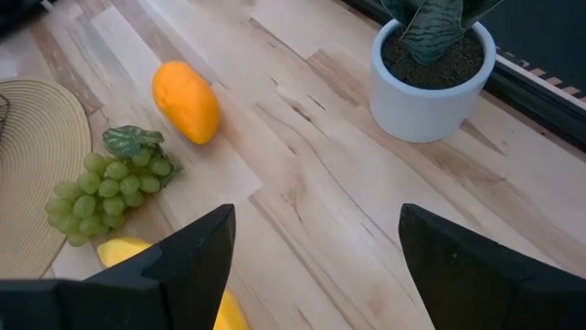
Depth of the point at x=403, y=279 from the viewer? (Unit: inches)
Roughly 10.0 inches from the viewpoint.

Depth of the point at x=556, y=170 from the viewer? (Unit: inches)
Roughly 10.6 inches from the viewpoint.

Depth of the point at x=512, y=65 from the viewer? (Unit: inches)
Roughly 12.3 inches from the viewpoint.

Depth of the point at x=287, y=298 from the viewer? (Unit: inches)
Roughly 10.4 inches from the viewpoint.

Depth of the point at x=451, y=56 from the viewer? (Unit: inches)
Roughly 10.0 inches from the viewpoint.

Depth of the point at x=542, y=238 from the viewer? (Unit: inches)
Roughly 9.8 inches from the viewpoint.

Distance of the point at x=480, y=138 from camera < 20 inches?
yes

what's the real distance the point at x=480, y=138 to the point at x=542, y=238
(Unit: inches)
Roughly 3.8 inches.

